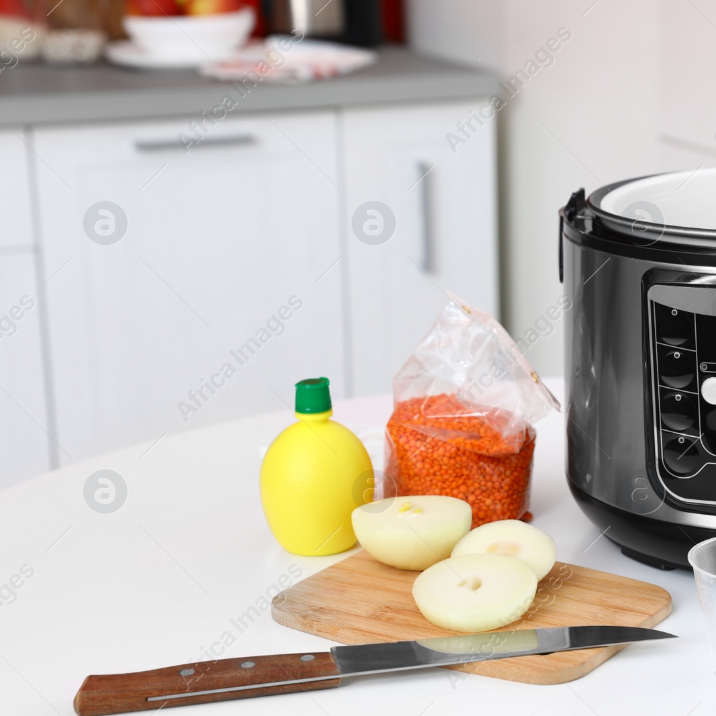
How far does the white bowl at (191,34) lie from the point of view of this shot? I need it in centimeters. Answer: 235.6 cm
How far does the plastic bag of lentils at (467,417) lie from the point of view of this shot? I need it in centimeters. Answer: 108.2 cm
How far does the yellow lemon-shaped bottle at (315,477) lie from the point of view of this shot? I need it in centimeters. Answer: 106.8 cm
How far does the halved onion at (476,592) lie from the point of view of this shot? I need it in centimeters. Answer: 97.0 cm
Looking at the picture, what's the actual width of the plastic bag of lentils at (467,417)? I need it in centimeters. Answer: 10.7 cm
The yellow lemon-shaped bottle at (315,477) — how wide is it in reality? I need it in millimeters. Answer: 69 mm
